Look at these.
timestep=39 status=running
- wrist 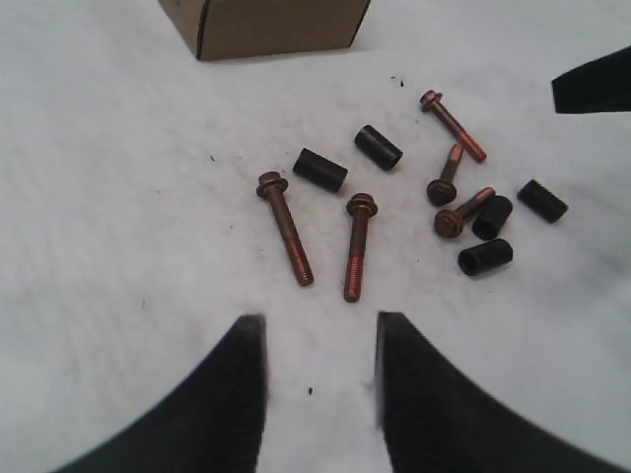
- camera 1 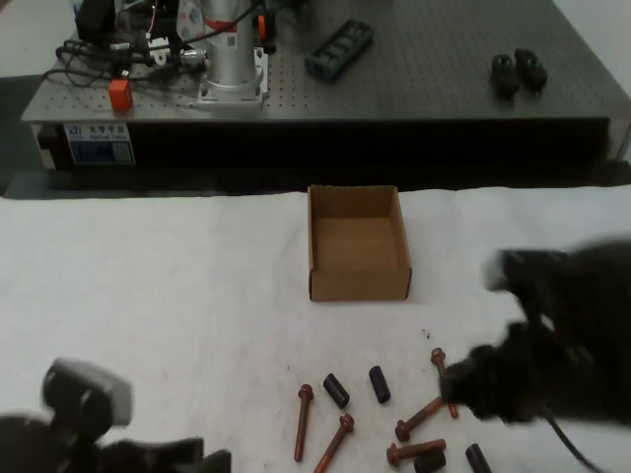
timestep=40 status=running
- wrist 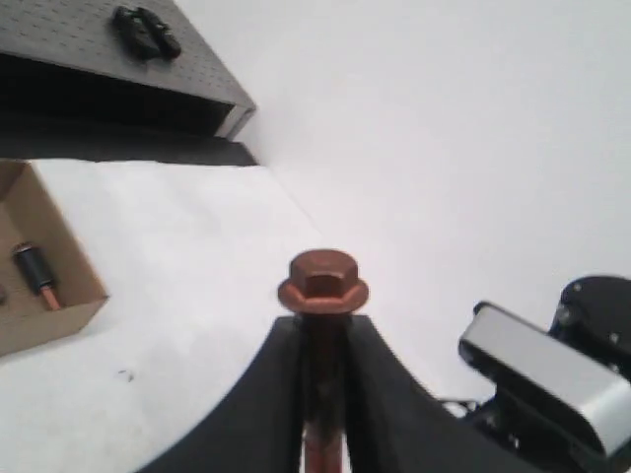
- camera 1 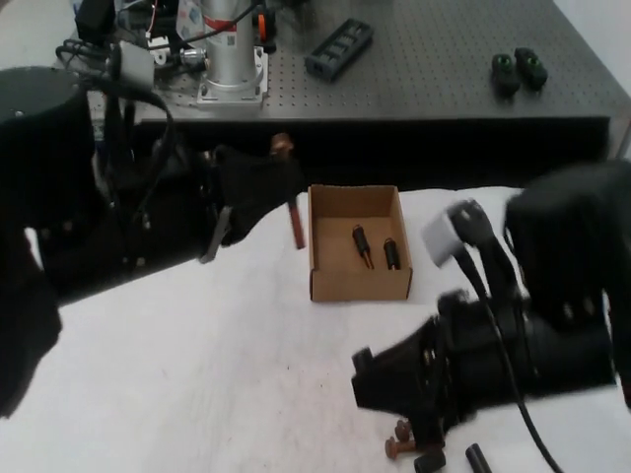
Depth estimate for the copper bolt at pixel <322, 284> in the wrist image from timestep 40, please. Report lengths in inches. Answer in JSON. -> {"estimate_in": 4.1}
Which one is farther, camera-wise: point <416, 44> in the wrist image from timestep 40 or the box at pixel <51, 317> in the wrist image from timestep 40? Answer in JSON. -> {"estimate": "point <416, 44> in the wrist image from timestep 40"}
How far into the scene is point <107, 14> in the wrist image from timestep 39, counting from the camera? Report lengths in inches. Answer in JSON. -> {"estimate_in": 11.0}
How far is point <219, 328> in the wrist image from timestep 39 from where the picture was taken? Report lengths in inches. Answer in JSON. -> {"estimate_in": 7.5}
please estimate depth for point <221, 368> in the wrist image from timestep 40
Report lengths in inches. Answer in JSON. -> {"estimate_in": 19.2}
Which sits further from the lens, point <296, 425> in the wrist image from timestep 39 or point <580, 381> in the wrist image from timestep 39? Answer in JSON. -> {"estimate": "point <580, 381> in the wrist image from timestep 39"}
